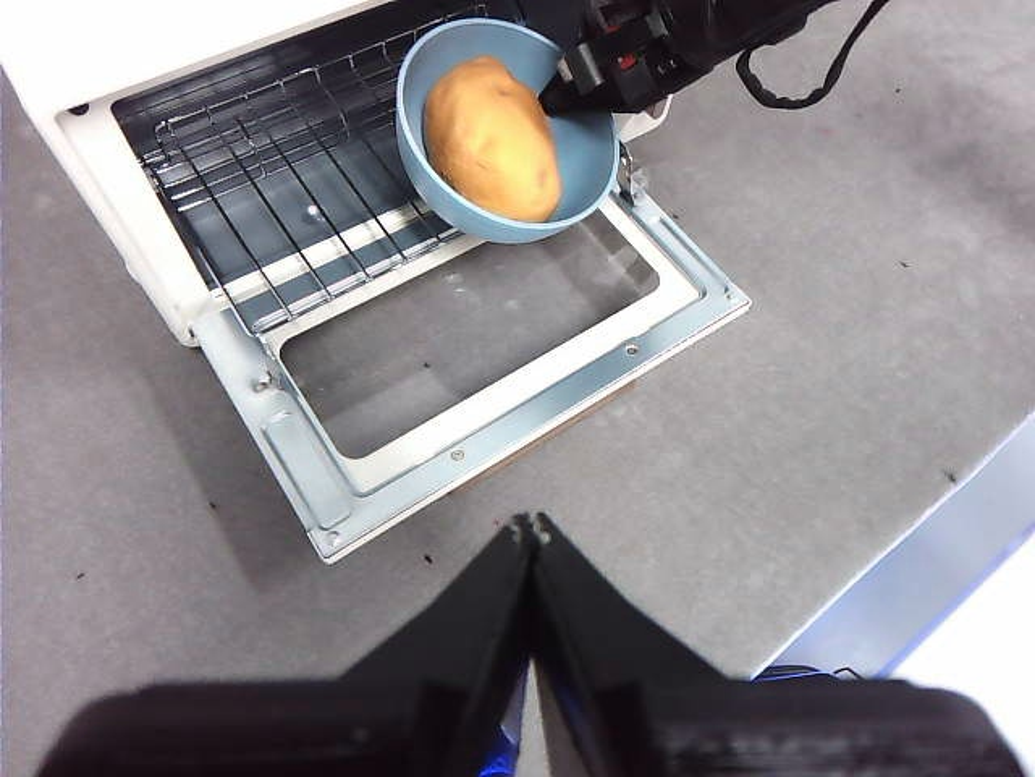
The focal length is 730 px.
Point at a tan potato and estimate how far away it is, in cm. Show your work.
Location: (487, 128)
Edges: (435, 86), (558, 201)
Size in the image = √((558 - 435)² + (201 - 86)²) = 168 px
Physical size ≈ 9.1 cm
Distance from the camera = focal length · physical size / size in the image = 730 · 9.1 / 168 = 39.5 cm
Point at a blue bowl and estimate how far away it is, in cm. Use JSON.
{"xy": [584, 136], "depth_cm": 43.2}
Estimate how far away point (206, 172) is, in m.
0.478
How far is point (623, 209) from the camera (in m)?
0.483
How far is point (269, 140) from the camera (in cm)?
49.7
